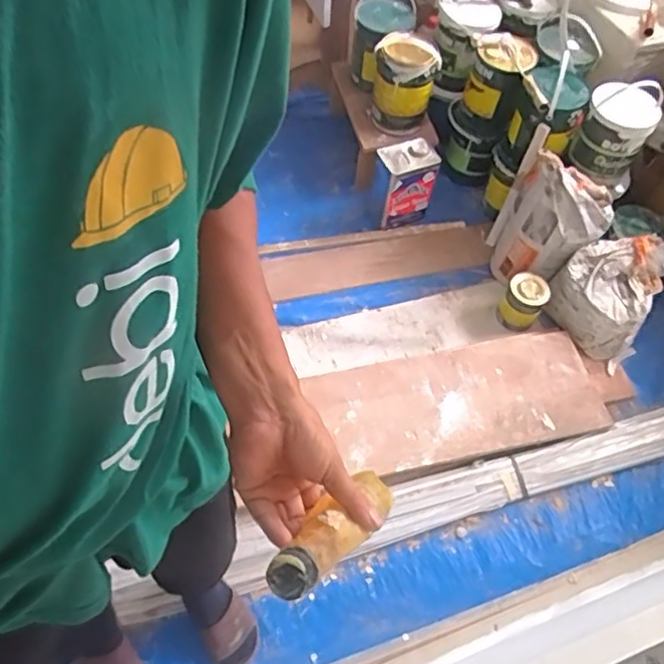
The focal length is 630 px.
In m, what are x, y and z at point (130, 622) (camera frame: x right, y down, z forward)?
(-0.420, 0.606, 1.320)

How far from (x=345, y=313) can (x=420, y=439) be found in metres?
0.402

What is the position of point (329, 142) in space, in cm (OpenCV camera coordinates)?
(-0.8, -59.0, 197.4)

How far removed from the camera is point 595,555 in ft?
4.641

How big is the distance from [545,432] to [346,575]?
58.6 cm

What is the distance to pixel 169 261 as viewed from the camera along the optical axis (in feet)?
1.093

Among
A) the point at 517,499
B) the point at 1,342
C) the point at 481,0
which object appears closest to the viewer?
the point at 1,342

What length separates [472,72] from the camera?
5.870 ft

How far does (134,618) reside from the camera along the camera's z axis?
1.326 metres

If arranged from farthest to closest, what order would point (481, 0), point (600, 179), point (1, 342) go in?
point (481, 0)
point (600, 179)
point (1, 342)

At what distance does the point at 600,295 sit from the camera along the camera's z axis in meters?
1.643

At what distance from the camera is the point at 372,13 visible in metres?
1.803

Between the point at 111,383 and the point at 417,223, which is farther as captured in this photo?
the point at 417,223

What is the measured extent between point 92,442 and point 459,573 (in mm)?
1237

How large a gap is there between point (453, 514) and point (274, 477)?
3.700ft

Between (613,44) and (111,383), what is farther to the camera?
(613,44)

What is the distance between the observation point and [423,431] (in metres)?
1.555

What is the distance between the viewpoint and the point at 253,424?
46.1 centimetres

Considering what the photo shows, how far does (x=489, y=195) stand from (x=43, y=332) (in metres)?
1.780

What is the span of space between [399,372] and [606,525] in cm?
60.1

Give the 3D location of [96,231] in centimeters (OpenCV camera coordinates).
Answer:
(-10.4, -4.4, 27.9)

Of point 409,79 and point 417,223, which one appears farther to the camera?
point 417,223

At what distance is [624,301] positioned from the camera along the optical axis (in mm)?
1634
